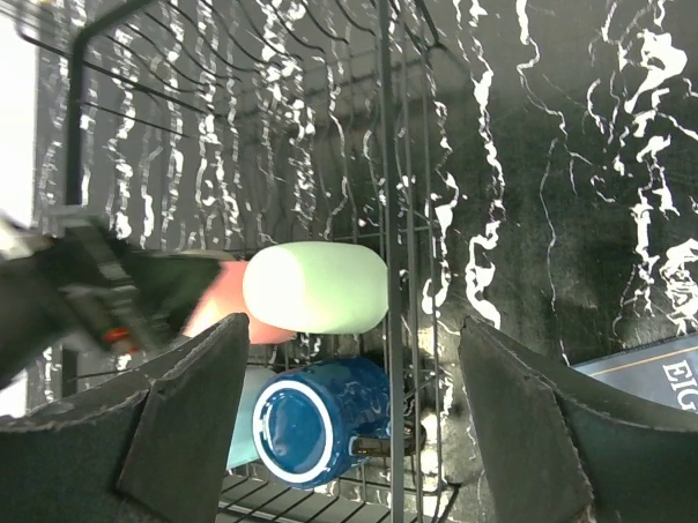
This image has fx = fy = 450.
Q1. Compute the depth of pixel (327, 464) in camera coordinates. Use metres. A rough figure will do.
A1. 0.30 metres

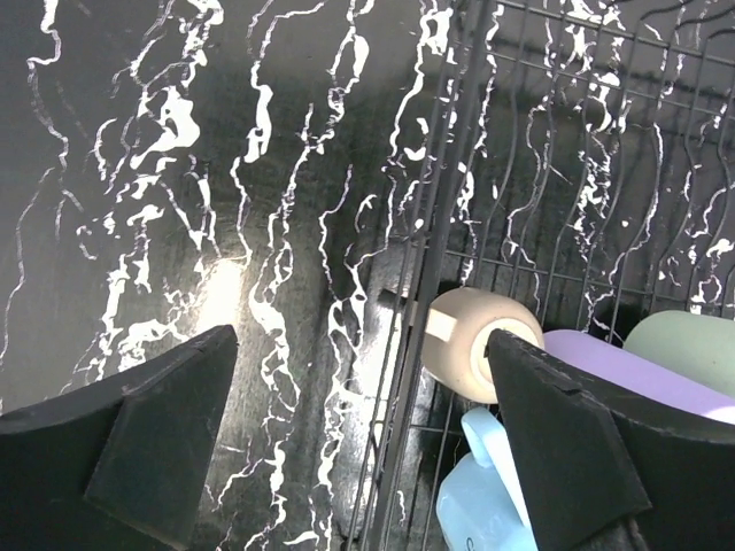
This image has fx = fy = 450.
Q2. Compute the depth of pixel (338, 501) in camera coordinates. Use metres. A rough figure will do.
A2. 0.31 metres

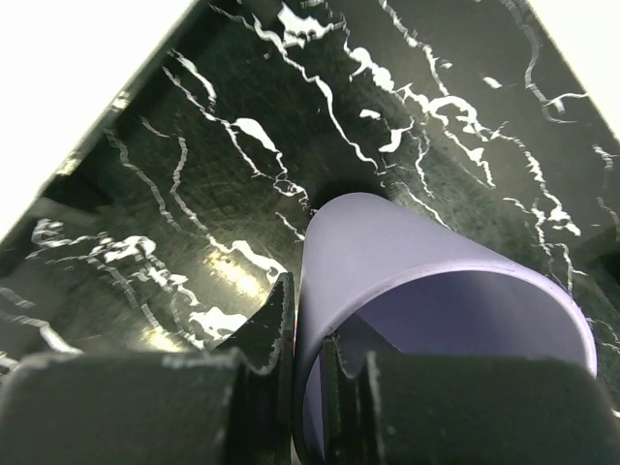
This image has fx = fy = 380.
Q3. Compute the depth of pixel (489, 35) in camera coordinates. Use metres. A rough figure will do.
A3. 0.20 metres

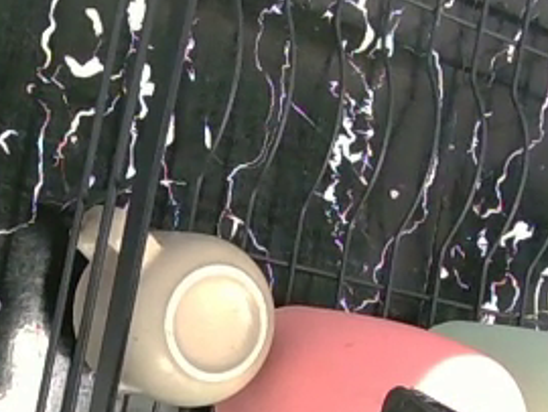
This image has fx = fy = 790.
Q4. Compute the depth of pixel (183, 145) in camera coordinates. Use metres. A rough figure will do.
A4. 0.35 metres

